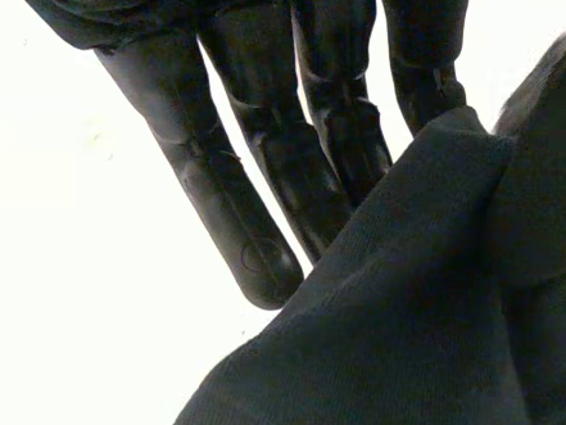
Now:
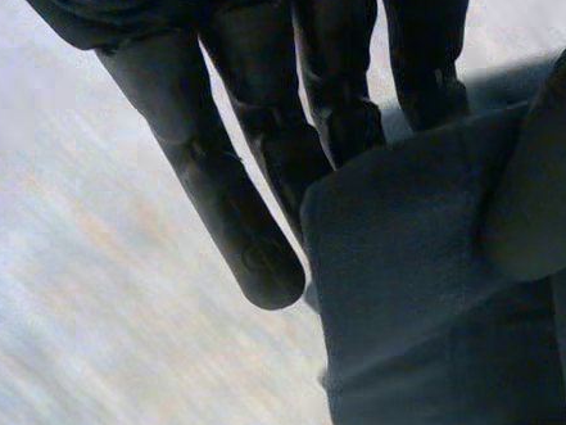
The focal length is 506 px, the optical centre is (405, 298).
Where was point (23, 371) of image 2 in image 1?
out of view
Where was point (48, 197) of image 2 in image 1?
out of view
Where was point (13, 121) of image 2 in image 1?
out of view
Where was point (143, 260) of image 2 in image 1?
[67, 156]
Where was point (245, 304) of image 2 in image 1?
[161, 229]
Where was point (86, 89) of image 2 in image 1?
out of view
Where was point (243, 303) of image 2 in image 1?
[159, 228]
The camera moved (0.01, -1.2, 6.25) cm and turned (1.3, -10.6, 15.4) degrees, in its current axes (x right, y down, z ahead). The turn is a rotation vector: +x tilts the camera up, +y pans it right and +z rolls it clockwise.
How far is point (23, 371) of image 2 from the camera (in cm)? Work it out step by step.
Same point in image 1: out of view, so can't triangulate
Depth ≈ 59.8 cm
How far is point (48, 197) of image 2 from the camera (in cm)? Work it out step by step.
Same point in image 1: out of view, so can't triangulate
Depth ≈ 59.3 cm
